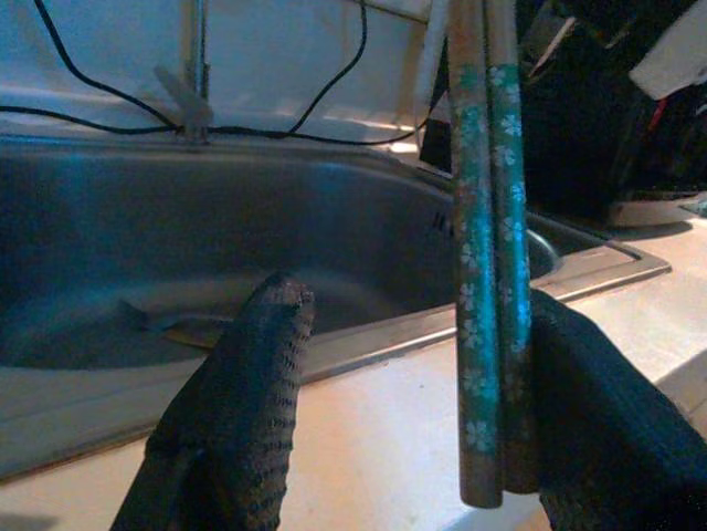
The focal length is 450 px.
Estimate the camera's range to the surface at (234, 328). Report lengths in inches. Round it. Just the number.

3

Please report the distance between the lens and the surface at (563, 216). Report lengths in inches. Round it. Just the number.

19

the camera and the surface at (495, 250) less than 5 in apart? True or false?

True

Find the distance between the surface at (556, 253) and the camera. Report lengths in inches. Round it. Just the number.

15

Distance from camera to the surface at (431, 79): does it exceed 40 in? True or false?

False

Give the depth of the surface at (524, 491) relative to the camera. Report lengths in inches. Round it. Just the number.

3

how far away is the surface at (30, 99) from the camera in this shot
Report lengths in inches. Round it. Just the number.

18

